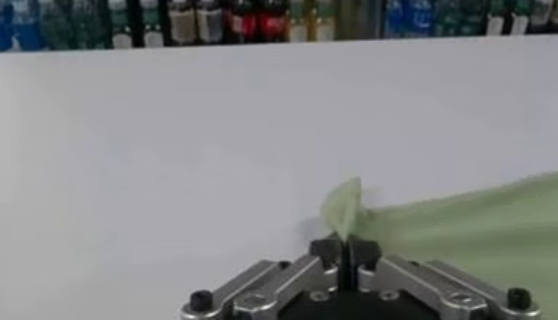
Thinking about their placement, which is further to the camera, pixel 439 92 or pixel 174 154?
pixel 439 92

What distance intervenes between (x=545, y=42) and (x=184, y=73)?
321 millimetres

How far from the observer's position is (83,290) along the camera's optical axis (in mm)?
222

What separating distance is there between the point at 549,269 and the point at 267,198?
0.15 m

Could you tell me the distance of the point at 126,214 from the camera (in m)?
0.26

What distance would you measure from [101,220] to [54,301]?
0.05m

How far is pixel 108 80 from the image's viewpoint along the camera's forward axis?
366 millimetres

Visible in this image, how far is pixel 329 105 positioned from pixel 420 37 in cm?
103.5

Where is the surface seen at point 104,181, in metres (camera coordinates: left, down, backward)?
(0.098, 0.011, -0.279)

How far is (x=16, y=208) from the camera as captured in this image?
26.2 cm

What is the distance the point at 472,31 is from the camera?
128.5 centimetres

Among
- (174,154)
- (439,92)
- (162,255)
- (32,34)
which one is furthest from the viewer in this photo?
(32,34)

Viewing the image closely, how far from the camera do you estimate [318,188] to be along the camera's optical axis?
271 millimetres

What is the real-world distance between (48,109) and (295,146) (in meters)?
0.17

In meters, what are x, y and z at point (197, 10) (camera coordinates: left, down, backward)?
(0.199, -0.367, -1.179)

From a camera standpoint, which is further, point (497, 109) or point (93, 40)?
point (93, 40)

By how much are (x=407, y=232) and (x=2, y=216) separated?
20.8 centimetres

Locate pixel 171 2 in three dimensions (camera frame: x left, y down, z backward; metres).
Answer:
(0.261, -0.386, -1.173)

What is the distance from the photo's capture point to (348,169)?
0.28 metres

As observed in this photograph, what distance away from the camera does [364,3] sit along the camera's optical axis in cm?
112.2

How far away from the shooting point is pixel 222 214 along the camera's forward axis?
10.12 inches

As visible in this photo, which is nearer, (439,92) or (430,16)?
(439,92)

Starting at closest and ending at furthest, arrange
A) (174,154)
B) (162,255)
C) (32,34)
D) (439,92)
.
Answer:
(162,255)
(174,154)
(439,92)
(32,34)
